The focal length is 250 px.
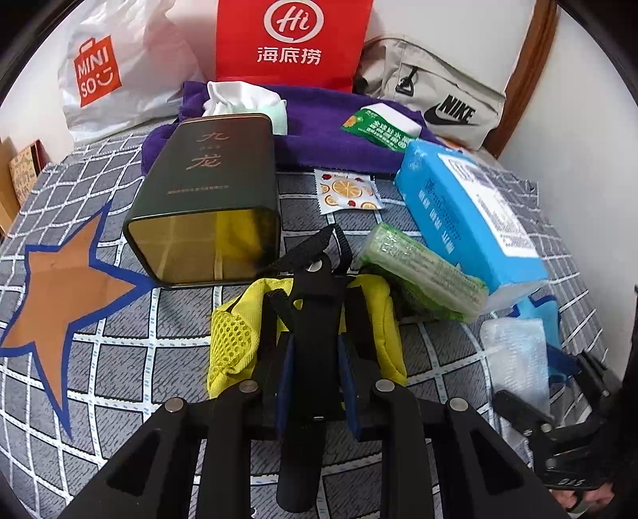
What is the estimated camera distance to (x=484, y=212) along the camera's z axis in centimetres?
14.5

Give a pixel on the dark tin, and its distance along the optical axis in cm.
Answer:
(207,208), 9.5 cm

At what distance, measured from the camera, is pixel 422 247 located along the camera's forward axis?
0.116 meters

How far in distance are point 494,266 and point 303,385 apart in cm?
12.9

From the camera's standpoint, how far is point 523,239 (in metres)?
0.143

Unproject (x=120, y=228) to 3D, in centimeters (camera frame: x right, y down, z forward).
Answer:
(-15.9, -4.0, 15.0)

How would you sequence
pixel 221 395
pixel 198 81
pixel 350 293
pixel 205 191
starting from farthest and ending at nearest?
pixel 198 81, pixel 350 293, pixel 205 191, pixel 221 395

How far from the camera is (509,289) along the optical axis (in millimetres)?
124

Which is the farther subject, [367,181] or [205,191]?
[367,181]

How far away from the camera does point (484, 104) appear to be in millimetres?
319

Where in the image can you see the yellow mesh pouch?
(235, 343)

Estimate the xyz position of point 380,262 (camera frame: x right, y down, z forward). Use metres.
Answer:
(0.033, -0.007, 0.119)

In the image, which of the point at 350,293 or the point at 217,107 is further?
the point at 217,107

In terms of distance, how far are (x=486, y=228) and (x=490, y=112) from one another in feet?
1.489

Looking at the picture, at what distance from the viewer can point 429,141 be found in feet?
0.905

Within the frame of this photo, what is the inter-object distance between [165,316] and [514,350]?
10.14 inches

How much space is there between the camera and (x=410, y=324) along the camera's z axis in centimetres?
15.1

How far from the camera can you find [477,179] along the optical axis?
17.3 centimetres

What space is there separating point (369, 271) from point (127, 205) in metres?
0.208
